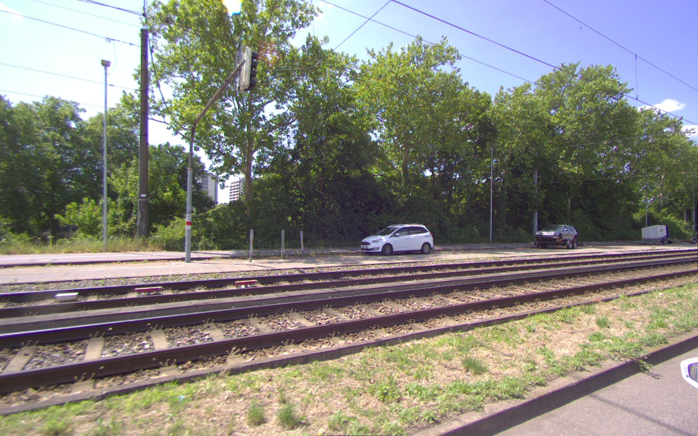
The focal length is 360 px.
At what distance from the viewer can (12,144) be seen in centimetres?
5228

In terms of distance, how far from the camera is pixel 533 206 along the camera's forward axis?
37.3 m

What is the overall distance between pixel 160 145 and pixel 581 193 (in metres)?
74.2

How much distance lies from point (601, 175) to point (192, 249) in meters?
44.7

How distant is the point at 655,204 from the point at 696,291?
59977 mm

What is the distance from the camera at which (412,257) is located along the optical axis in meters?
15.5

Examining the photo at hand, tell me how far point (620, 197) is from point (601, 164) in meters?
4.86

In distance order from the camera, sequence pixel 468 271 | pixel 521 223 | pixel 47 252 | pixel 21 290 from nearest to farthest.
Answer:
1. pixel 21 290
2. pixel 468 271
3. pixel 47 252
4. pixel 521 223

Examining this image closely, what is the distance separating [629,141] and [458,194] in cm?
2558

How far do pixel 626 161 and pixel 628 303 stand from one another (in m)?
56.5

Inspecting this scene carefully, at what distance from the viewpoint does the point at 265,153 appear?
2549cm

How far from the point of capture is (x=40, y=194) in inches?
2307

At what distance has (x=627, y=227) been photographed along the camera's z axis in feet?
154

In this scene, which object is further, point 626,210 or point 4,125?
point 4,125

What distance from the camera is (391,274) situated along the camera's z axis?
9.49 meters

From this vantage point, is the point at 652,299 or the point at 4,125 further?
the point at 4,125

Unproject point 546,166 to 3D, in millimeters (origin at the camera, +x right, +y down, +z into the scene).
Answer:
(20362, -5418, 37482)

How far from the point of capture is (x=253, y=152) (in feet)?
83.9

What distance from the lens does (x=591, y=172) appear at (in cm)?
4341

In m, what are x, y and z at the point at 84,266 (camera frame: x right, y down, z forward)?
(-8.50, 1.41, 11.38)

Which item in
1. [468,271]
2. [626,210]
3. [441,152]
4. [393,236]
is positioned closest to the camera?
[468,271]

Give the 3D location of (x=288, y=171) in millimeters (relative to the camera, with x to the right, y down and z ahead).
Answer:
(-4326, -3262, 24546)

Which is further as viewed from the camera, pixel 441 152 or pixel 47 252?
pixel 441 152
